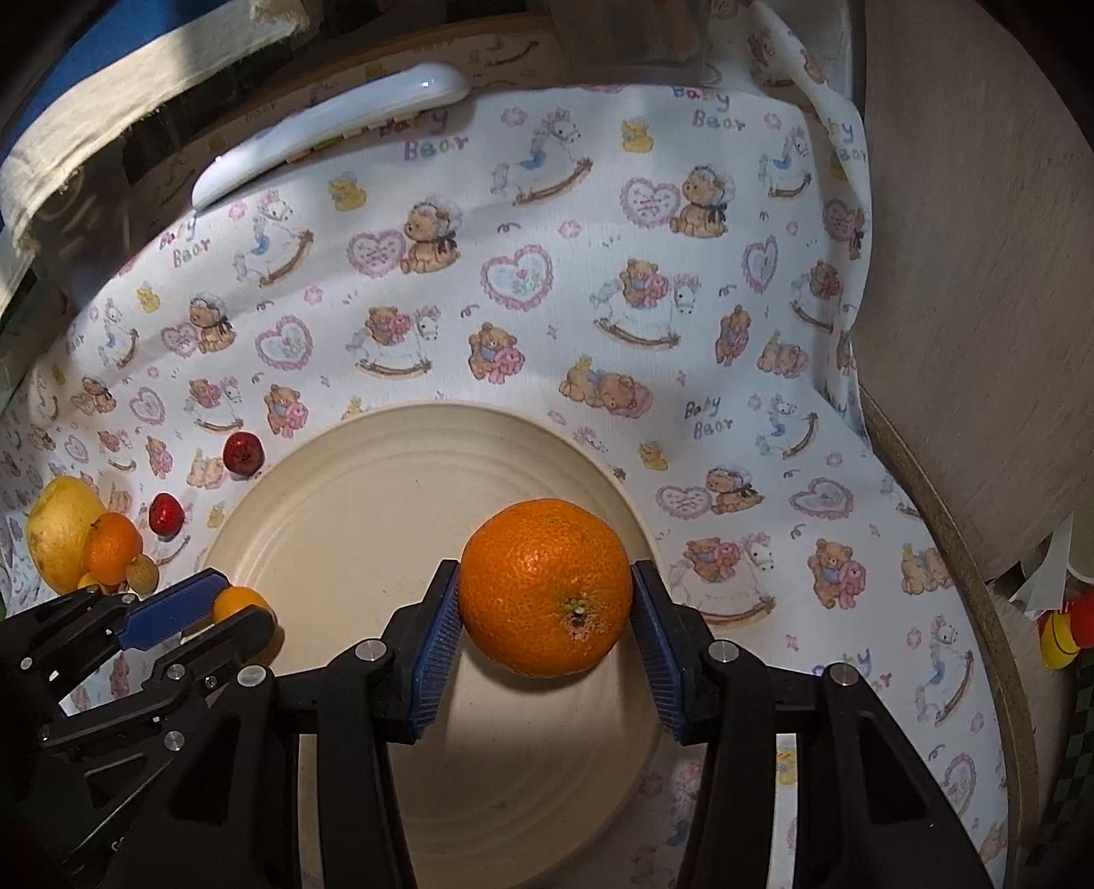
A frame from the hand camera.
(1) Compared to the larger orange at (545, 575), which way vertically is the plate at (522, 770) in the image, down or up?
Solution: down
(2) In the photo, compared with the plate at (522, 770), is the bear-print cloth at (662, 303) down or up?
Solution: up
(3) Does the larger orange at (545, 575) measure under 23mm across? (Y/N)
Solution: N.
